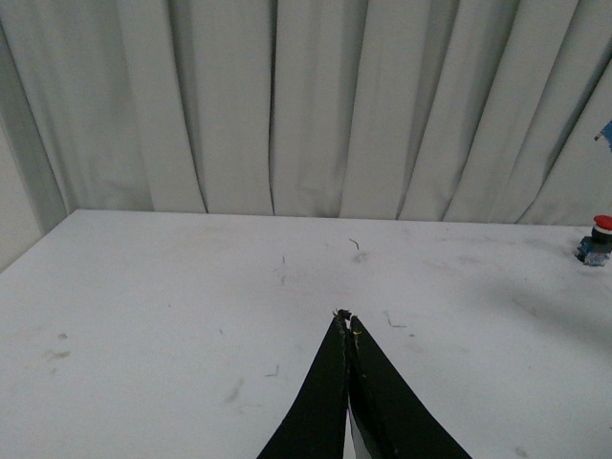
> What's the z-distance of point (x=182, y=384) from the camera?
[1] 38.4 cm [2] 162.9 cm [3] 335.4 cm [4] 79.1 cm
1
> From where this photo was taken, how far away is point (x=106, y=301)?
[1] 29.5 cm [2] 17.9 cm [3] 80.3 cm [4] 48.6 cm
4
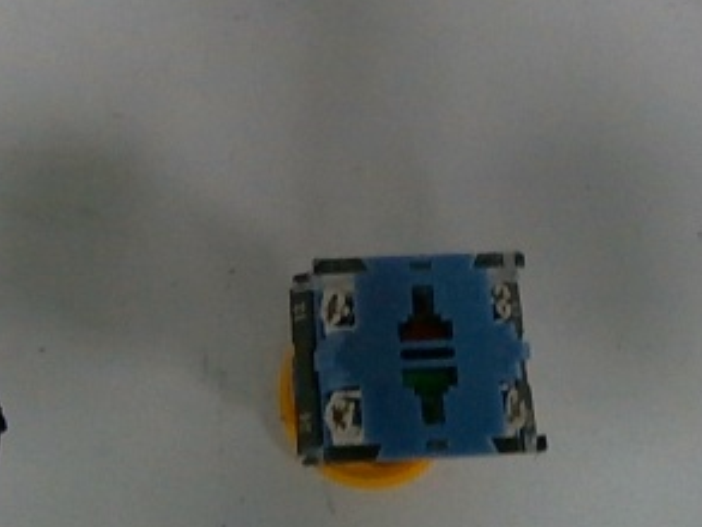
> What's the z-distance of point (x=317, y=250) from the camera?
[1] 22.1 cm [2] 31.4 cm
1
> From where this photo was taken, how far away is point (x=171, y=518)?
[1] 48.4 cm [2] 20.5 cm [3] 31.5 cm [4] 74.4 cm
2
